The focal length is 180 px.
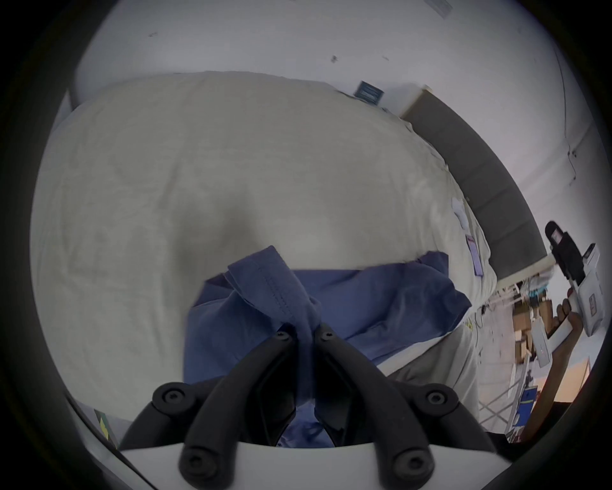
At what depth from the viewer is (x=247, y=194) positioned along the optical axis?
26.5 centimetres

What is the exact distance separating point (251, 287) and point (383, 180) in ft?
1.42

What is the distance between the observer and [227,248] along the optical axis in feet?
0.73

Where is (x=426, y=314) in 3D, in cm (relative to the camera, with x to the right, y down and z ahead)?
(20.7, 11.9, 25.3)

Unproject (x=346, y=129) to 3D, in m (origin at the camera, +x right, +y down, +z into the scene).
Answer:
(0.125, -0.364, 0.480)

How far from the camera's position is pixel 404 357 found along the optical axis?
27.3 centimetres

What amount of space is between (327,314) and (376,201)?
275 millimetres

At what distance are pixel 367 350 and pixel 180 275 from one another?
0.886 feet

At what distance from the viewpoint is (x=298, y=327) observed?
10.1 cm

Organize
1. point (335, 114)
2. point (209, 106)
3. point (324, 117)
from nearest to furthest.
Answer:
point (209, 106) < point (324, 117) < point (335, 114)

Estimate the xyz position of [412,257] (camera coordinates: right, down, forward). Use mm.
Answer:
(234, 27, 353)

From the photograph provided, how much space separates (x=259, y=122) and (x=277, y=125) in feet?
0.15

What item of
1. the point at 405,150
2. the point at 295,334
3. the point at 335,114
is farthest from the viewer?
the point at 405,150

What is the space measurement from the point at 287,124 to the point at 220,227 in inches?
12.77

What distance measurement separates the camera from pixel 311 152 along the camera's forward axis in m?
0.36

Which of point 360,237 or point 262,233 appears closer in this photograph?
point 262,233

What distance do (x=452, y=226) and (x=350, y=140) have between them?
0.45 metres

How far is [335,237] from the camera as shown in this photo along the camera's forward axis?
0.964 feet

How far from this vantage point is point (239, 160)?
0.29 m

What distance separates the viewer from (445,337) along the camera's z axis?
1.254 ft

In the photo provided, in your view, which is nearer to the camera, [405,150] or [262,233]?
[262,233]

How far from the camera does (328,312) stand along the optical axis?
8.76 inches

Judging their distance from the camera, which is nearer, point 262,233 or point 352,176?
point 262,233
